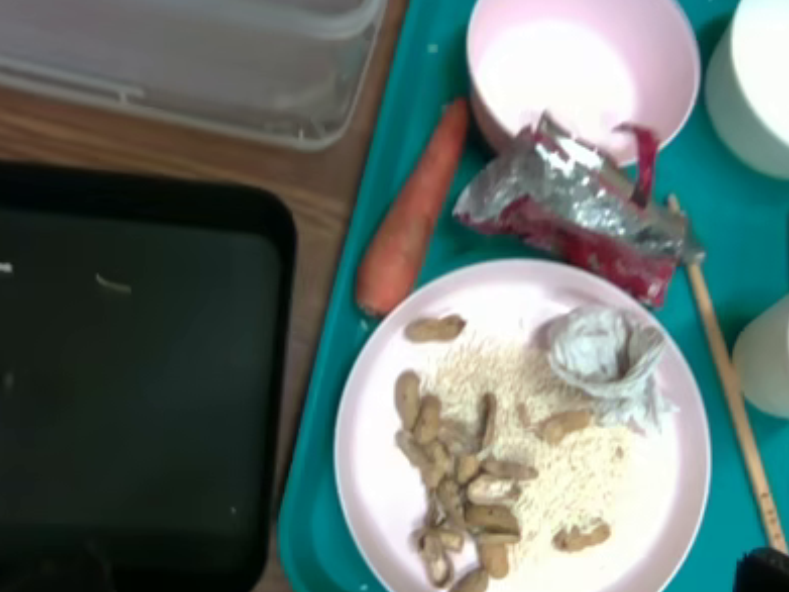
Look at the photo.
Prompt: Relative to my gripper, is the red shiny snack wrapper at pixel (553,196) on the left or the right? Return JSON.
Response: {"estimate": "right"}

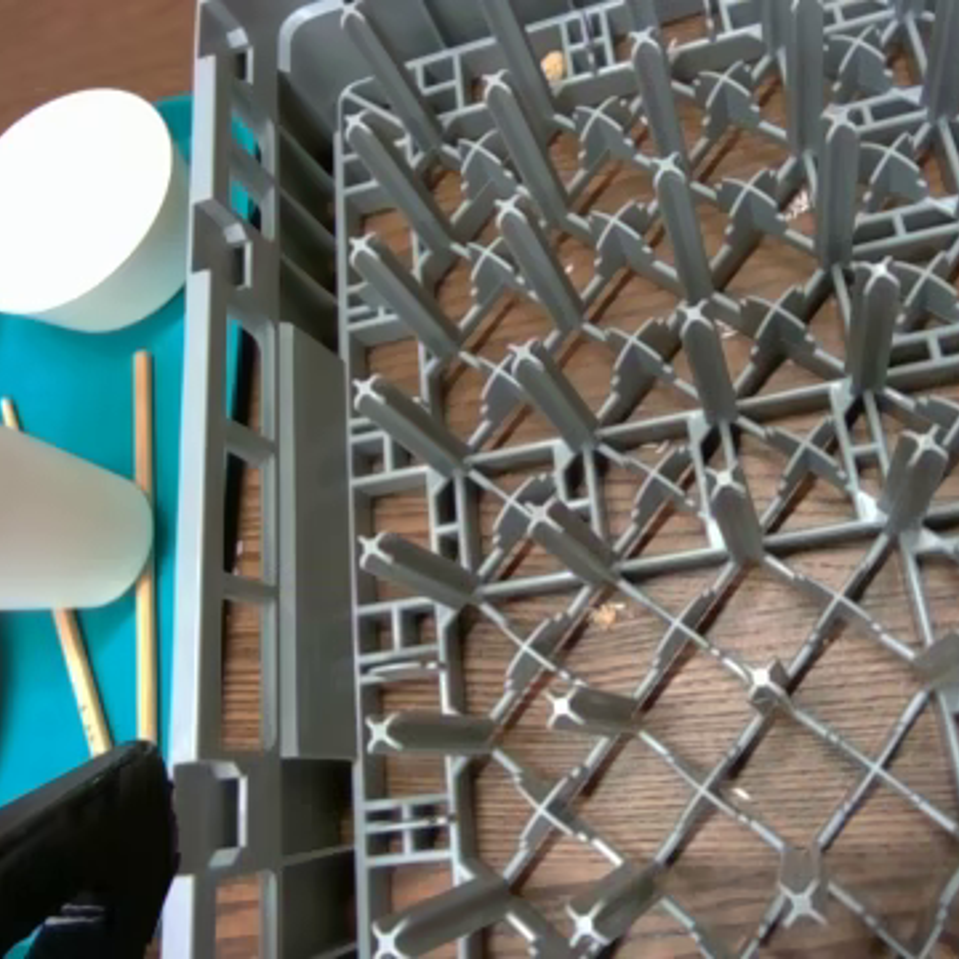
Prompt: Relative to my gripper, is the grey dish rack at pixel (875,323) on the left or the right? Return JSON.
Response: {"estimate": "right"}

